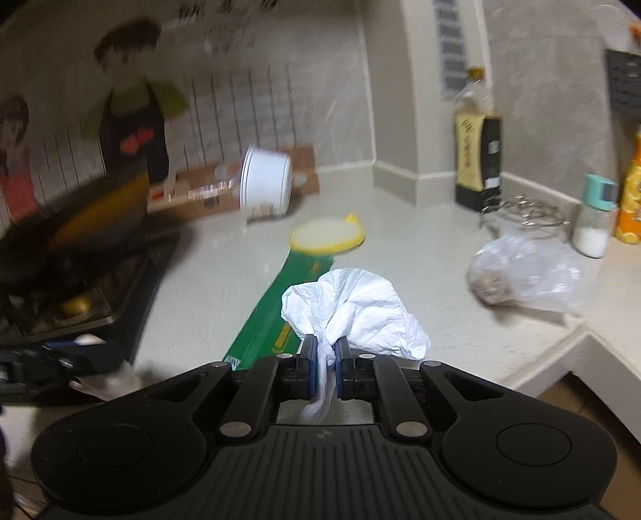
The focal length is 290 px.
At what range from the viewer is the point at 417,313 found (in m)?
0.276

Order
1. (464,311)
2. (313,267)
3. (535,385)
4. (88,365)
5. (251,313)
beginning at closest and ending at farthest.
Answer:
1. (88,365)
2. (535,385)
3. (464,311)
4. (251,313)
5. (313,267)

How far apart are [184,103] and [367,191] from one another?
1.488 feet

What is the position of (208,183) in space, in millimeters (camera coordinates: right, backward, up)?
(-252, -602, 191)

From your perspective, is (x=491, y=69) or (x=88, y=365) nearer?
(x=88, y=365)

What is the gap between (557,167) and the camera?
1.259 feet

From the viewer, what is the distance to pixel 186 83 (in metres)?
0.488

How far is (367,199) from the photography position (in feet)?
1.968

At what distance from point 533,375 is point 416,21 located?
0.566 meters

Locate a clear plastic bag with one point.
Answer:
(525,272)

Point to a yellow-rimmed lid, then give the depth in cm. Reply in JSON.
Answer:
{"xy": [327, 237], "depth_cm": 41.8}

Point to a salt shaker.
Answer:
(593, 224)

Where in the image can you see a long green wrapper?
(277, 316)

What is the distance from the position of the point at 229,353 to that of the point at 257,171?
34.1cm

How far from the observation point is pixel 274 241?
0.465 meters

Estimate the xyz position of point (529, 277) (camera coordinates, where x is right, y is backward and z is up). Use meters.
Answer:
(0.163, -0.196, -0.005)

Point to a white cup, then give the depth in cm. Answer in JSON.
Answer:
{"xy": [265, 185], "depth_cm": 49.2}

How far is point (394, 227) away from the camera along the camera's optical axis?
1.509ft

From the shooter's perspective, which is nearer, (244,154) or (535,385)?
(535,385)

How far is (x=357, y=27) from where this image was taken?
515mm

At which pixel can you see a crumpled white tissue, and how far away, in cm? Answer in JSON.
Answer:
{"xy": [357, 308], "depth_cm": 13.9}

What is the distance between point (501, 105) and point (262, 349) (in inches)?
24.13

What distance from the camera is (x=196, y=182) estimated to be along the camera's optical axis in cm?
59.4
